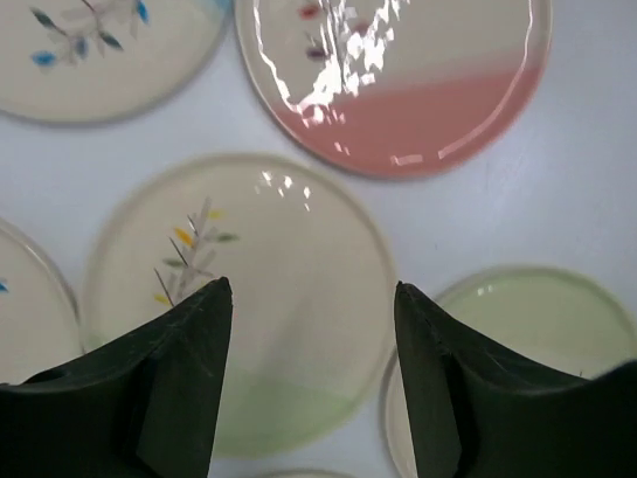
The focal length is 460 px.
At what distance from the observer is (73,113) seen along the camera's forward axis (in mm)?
285

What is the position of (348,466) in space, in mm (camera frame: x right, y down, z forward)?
(23, 169, 338)

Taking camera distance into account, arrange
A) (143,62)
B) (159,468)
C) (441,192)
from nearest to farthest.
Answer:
1. (159,468)
2. (143,62)
3. (441,192)

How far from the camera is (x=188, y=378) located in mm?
104

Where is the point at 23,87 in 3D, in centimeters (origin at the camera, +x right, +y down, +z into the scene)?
(-17.7, -9.2, 28.0)

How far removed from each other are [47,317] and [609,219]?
1.309ft

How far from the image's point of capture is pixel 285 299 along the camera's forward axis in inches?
12.47

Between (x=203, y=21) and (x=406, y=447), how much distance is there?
0.325 meters

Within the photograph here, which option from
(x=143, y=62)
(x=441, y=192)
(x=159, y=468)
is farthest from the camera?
(x=441, y=192)

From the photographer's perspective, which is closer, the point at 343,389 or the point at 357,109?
the point at 357,109

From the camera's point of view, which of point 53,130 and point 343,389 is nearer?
point 53,130

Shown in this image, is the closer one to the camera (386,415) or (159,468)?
(159,468)

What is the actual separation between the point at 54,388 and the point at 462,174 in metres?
0.295

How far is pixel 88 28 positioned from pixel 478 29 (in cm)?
24.9

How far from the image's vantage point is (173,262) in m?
0.307

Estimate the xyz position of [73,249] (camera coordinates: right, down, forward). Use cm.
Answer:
(-15.8, 0.7, 30.0)

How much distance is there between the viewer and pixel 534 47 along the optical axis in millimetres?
308

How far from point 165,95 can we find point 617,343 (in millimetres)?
374

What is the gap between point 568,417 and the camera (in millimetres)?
46

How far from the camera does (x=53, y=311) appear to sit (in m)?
0.301

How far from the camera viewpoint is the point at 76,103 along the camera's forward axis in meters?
0.284

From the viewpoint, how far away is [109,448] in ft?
0.222

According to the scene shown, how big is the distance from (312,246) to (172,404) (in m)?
0.223
